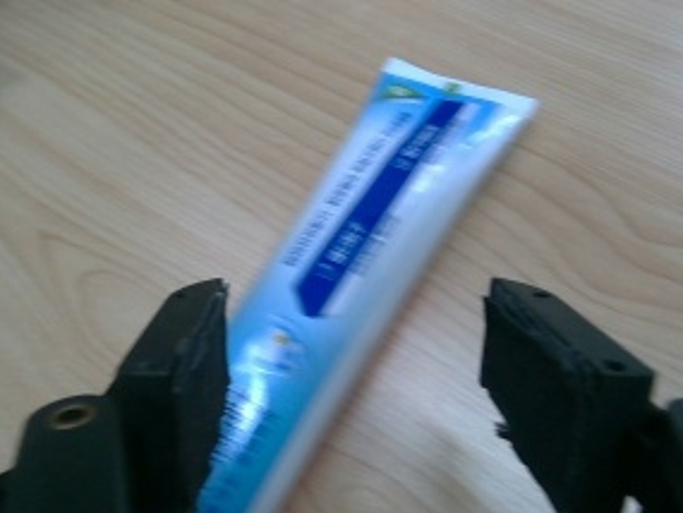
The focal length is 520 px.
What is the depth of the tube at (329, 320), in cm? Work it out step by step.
Physical size: about 3.7 cm
Opposite edges: (259, 276), (370, 346)
Size in the image = sqrt((370 - 259)^2 + (346 - 276)^2) = 131 px
Depth = focal length * physical size / size in the image = 520 * 3.7 / 131 = 14.7 cm
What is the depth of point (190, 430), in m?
0.074
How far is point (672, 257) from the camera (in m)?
0.162
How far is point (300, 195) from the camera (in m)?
0.196
